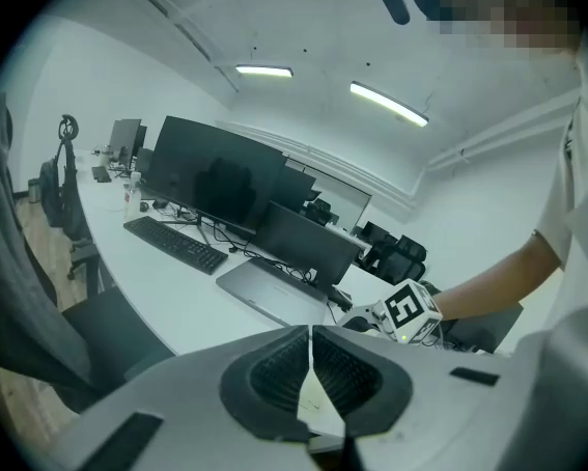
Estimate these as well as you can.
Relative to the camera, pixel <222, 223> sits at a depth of 2ft.
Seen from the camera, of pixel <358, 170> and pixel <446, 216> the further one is pixel <358, 170>.
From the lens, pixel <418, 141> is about 8ft away.
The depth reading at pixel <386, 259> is 4ft.
